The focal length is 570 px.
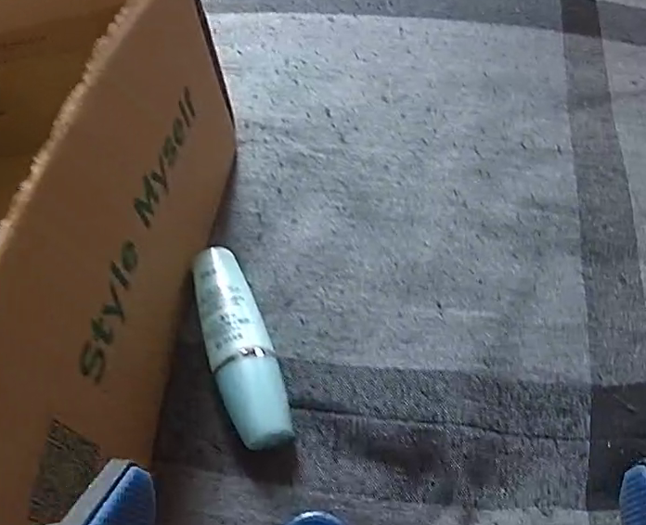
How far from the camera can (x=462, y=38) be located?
0.340 m

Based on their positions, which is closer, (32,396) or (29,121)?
(32,396)

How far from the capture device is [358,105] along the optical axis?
31.3 cm

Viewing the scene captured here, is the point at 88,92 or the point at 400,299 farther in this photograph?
the point at 400,299

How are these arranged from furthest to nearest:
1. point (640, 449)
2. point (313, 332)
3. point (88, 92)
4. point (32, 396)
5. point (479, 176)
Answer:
point (479, 176) → point (313, 332) → point (640, 449) → point (88, 92) → point (32, 396)

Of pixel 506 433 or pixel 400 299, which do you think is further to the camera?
pixel 400 299

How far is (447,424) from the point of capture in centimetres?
21.0

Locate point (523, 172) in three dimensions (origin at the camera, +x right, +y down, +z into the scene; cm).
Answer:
(10.0, -4.7, 27.4)

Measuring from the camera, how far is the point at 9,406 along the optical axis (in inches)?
5.30

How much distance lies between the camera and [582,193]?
0.860 ft

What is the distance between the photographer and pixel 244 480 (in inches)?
8.19

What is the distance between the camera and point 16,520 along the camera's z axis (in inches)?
5.12

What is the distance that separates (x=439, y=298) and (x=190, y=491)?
13.1cm

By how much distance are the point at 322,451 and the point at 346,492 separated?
1.9 cm

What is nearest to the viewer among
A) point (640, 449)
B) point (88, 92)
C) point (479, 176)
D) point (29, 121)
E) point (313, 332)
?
point (88, 92)

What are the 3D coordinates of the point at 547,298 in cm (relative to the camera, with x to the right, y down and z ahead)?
(9.7, 1.5, 23.5)

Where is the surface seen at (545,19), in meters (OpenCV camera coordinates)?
(0.147, -0.170, 0.347)

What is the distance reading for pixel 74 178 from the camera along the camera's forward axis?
0.163 metres

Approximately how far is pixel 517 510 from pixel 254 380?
0.361 ft

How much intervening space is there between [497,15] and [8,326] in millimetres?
348

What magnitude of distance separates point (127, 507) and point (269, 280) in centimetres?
16.2

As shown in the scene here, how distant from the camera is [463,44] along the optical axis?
335mm

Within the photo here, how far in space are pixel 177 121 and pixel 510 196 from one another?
158 mm
